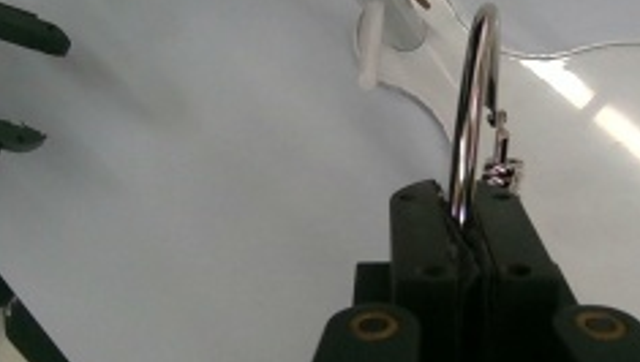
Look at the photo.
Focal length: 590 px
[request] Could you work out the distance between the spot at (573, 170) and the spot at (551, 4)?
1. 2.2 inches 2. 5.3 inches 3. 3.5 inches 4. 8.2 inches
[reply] 3.
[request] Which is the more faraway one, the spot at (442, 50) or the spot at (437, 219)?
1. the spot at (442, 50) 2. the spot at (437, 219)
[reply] 1.
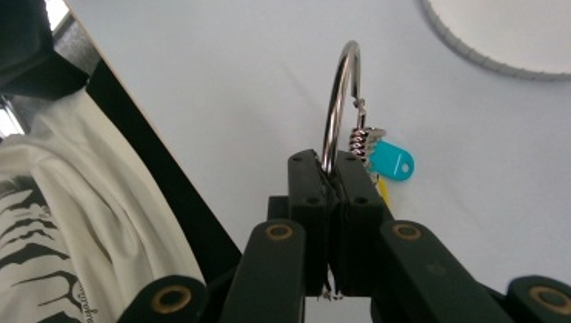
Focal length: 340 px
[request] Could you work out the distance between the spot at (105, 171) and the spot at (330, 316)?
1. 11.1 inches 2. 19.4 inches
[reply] 1.
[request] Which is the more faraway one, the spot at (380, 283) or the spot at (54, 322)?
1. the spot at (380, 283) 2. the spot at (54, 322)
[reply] 2.
